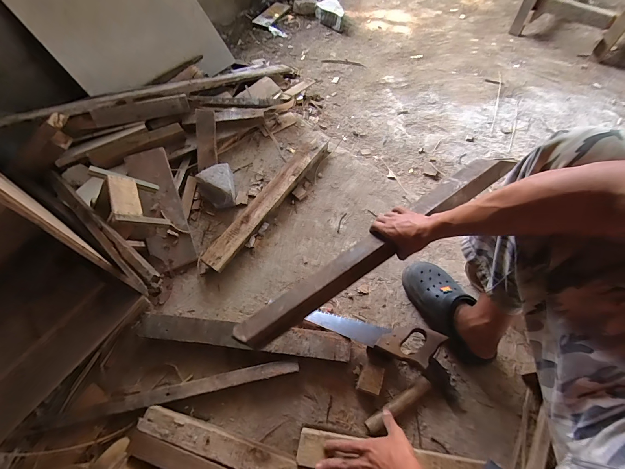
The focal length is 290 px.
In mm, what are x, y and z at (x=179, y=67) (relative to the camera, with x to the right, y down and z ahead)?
(-534, -667, 1158)

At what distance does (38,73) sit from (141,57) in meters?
0.358

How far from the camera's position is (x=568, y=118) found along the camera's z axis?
126.6 centimetres

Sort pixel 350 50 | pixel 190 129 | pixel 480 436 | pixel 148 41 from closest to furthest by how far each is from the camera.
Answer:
pixel 480 436 → pixel 190 129 → pixel 148 41 → pixel 350 50

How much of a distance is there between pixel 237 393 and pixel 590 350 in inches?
24.99

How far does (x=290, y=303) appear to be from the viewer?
1.976 ft

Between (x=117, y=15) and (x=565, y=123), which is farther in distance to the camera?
(x=565, y=123)

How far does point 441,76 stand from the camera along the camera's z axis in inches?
55.02

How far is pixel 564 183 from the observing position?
32.3cm

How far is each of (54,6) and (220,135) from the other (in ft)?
2.195

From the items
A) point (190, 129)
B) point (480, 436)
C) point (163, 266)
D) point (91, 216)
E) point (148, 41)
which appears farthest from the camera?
point (148, 41)

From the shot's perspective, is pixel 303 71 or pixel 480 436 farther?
pixel 303 71

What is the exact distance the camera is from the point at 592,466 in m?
0.326

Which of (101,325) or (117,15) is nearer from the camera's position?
(101,325)

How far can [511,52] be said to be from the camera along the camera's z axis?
155.8 centimetres

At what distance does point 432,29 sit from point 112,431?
2229 mm

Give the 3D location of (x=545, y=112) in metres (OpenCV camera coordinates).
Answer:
(1.026, -0.538, 1.276)

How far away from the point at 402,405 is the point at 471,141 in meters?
1.016

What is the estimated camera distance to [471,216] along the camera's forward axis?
440mm

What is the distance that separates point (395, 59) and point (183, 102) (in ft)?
3.513

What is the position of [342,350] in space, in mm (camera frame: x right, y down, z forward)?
(70, 268, 668)

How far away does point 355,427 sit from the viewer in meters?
0.621

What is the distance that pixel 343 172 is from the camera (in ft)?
3.288
